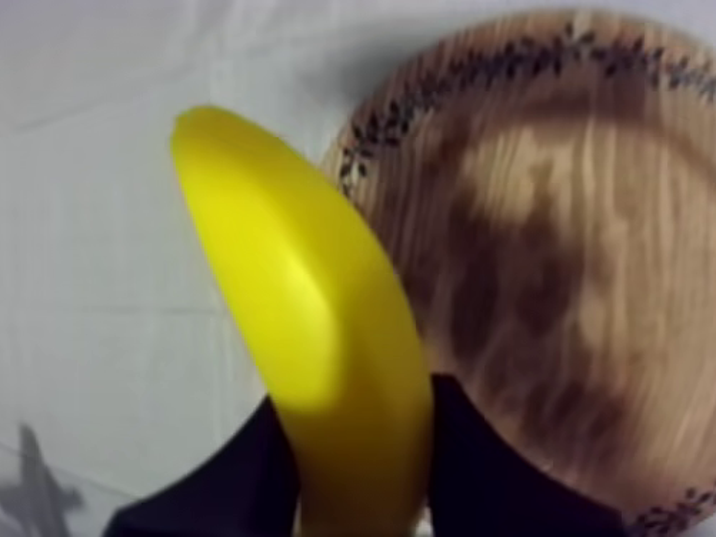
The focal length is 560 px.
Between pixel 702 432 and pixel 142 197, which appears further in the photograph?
pixel 142 197

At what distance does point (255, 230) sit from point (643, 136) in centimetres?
23.2

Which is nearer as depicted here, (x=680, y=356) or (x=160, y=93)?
(x=680, y=356)

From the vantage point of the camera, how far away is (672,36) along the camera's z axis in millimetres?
226

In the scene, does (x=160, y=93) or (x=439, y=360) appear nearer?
(x=439, y=360)

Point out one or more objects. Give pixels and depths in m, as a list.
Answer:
- board [603, 257]: 0.268 m
- banana [303, 314]: 0.089 m

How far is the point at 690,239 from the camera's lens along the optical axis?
0.811ft

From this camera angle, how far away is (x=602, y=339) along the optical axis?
27.4 centimetres

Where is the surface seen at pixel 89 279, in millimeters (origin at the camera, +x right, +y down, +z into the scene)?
(-212, 8, 403)

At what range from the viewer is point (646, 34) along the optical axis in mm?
231

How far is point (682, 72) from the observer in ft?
0.75

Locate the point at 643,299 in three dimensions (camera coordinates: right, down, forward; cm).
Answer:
(14.9, 1.6, 26.3)

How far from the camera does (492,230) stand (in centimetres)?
28.8

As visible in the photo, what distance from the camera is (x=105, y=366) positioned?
41.0cm

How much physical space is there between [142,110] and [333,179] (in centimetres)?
16.2

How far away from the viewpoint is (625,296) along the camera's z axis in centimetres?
26.6

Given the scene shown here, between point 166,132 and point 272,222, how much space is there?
30.1 centimetres

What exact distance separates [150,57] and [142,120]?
4.5 cm
